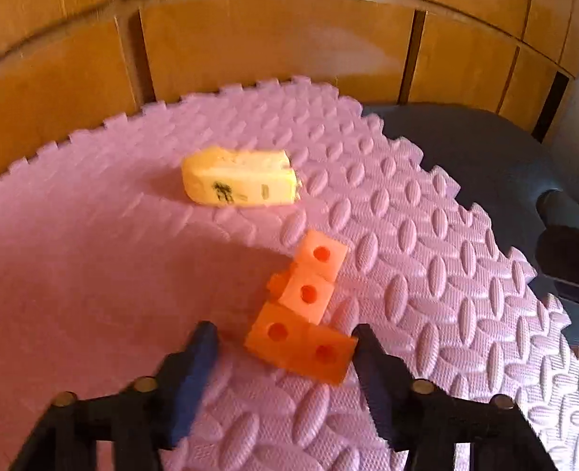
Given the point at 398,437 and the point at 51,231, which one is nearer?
the point at 398,437

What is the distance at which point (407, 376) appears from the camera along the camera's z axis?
7.7 centimetres

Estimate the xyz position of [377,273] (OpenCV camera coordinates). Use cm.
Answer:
(4.7, 2.0, 14.8)

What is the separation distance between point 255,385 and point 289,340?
2.7cm

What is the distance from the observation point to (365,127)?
0.824 ft

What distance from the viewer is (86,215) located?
0.17 meters

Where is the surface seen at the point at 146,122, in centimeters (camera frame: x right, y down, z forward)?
(-14.1, -11.5, 25.1)

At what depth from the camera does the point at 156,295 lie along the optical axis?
133 mm

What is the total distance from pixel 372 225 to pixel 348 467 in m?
0.13

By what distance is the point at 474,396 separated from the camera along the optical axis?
0.336 ft

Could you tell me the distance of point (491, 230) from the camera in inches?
6.90

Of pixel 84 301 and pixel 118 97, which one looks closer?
pixel 84 301

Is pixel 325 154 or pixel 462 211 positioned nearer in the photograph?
pixel 462 211

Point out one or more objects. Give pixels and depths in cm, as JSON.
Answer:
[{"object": "pink foam mat", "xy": [73, 281], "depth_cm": 13.3}]

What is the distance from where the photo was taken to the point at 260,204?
0.566 feet

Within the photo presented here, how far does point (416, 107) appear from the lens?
36.7 cm

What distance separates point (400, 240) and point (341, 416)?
0.344 ft

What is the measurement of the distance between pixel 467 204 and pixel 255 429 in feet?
0.68
